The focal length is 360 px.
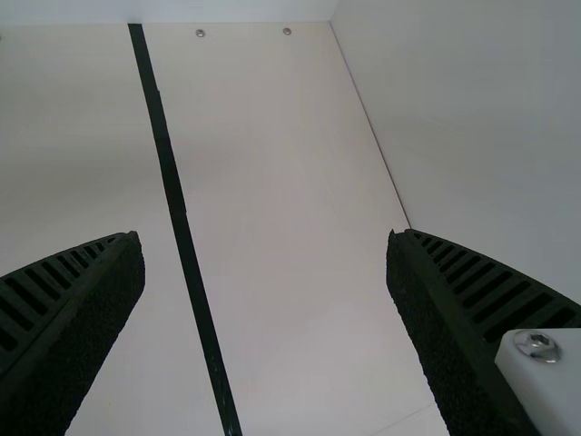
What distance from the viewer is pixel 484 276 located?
0.08m

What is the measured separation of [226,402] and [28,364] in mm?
361

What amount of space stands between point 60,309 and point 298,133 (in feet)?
1.53

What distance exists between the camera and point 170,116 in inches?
18.58

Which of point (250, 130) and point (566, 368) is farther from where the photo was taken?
point (250, 130)

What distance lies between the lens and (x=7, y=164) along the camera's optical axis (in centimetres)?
39.8

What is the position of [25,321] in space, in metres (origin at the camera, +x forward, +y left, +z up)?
(0.073, 0.055, -0.022)

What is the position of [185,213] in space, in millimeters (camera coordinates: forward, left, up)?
(436, 129, 5)

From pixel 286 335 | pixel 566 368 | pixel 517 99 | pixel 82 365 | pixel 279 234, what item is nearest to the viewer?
pixel 566 368

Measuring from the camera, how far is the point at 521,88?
34.5cm

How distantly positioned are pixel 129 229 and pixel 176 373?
169 mm

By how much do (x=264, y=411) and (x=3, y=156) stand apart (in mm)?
409

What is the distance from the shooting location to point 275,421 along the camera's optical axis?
38.7 cm

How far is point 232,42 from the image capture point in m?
0.54

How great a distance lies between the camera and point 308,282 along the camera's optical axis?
44.9cm

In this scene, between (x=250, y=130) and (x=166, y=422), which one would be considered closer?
(x=166, y=422)

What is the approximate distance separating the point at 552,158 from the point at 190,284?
39.3 cm

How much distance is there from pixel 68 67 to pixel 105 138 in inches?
4.45

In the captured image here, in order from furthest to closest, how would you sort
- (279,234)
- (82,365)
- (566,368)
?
(279,234) > (82,365) > (566,368)

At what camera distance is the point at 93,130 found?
438 millimetres

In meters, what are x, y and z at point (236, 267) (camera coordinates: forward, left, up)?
(0.431, 0.066, -0.060)

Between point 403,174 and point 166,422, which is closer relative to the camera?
point 166,422

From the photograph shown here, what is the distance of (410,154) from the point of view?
1.635ft
